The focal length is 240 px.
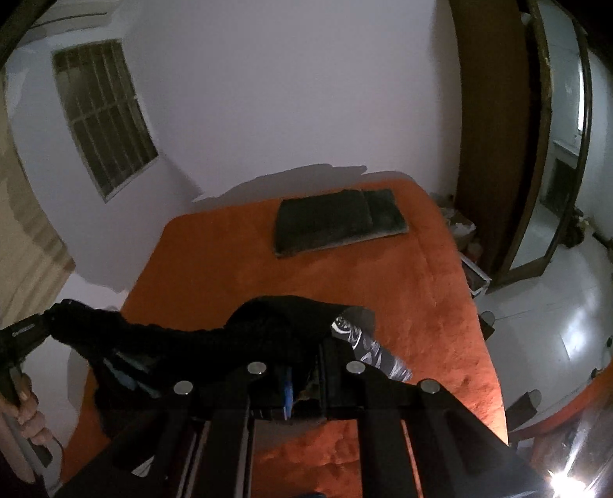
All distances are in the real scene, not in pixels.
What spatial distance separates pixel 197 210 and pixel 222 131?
60.2 centimetres

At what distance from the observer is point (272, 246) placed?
3.231 feet

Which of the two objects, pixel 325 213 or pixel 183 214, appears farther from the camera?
pixel 183 214

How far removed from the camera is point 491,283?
103.4 cm

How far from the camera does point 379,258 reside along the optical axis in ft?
2.70

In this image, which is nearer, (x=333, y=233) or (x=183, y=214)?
(x=333, y=233)

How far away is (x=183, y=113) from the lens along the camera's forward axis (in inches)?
41.50

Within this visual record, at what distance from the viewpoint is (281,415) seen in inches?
2.60

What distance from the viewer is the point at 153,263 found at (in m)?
1.08

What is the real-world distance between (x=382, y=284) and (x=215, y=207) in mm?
1214

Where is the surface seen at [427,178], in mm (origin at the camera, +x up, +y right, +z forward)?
(447, 756, 1324)

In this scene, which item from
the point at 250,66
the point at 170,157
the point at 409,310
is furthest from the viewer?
the point at 170,157

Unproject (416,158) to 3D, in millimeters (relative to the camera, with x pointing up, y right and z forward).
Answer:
(535, 647, 1240)

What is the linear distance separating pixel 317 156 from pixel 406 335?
1038mm

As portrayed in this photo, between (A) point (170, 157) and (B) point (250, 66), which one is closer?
(B) point (250, 66)

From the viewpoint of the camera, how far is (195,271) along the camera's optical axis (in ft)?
3.17

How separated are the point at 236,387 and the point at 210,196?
1576 mm

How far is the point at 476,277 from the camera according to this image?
3.126ft

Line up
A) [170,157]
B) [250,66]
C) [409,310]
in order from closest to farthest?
[409,310]
[250,66]
[170,157]

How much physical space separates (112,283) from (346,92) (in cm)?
146.0

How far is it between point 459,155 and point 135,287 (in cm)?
195.4

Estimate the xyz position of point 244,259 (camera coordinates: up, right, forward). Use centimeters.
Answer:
(-4.1, -25.2, 95.8)

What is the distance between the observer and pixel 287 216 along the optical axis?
1.01 meters
